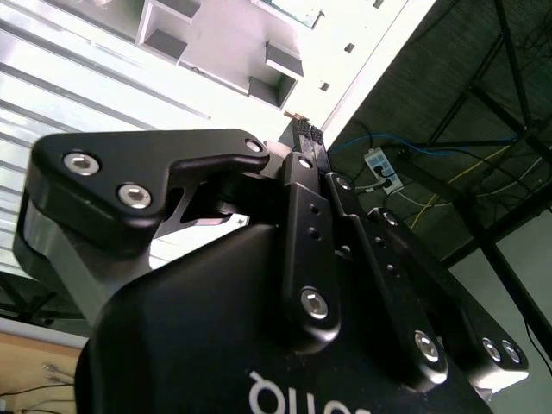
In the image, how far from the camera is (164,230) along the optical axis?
0.327ft

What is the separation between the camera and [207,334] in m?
0.06

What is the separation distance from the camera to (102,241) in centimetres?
7.4

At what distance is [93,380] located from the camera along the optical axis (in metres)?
0.05

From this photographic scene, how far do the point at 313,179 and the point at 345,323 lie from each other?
0.06 m

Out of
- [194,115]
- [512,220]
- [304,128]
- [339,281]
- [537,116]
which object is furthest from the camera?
[537,116]

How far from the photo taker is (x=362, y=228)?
0.11 meters

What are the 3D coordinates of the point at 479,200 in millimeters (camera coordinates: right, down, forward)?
(897, -23, 1477)

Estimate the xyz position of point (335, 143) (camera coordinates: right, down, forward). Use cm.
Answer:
(23.2, -23.7, 130.5)

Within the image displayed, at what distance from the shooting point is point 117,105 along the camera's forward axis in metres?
0.33

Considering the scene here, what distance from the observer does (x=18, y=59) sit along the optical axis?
30.2cm

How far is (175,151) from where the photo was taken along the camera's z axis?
0.315 ft

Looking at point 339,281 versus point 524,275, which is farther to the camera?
point 524,275

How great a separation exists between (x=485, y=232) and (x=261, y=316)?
136.4 centimetres

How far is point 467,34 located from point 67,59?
45.55 inches

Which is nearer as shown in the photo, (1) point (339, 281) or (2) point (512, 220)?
(1) point (339, 281)

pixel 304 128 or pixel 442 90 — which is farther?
pixel 442 90

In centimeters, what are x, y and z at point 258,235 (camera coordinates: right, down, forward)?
(-0.4, 0.8, 9.2)

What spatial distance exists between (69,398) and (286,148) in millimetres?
1310

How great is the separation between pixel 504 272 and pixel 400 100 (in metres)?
0.67

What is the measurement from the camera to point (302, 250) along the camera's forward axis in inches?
3.26

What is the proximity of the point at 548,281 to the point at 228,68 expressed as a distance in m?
1.22

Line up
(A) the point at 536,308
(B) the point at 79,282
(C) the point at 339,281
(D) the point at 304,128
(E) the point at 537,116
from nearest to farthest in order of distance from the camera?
(B) the point at 79,282 → (C) the point at 339,281 → (D) the point at 304,128 → (A) the point at 536,308 → (E) the point at 537,116
